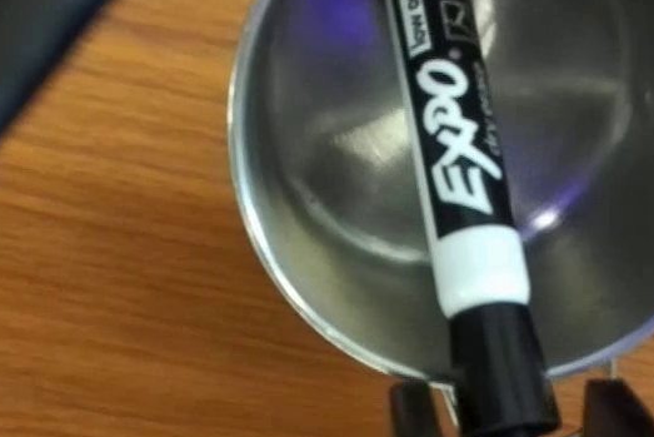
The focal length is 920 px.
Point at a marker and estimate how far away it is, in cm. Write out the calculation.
Position in the image: (477, 246)
Endpoints: (418, 183), (504, 168)
Span in pixels = sqrt((504 - 418)^2 + (183 - 168)^2) = 87 px
True span ≈ 1.6 cm
Depth = focal length * true span / span in pixels = 920 * 1.6 / 87 = 16.9 cm
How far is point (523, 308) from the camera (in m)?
0.164
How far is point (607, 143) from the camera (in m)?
0.214
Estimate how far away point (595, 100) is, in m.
0.213
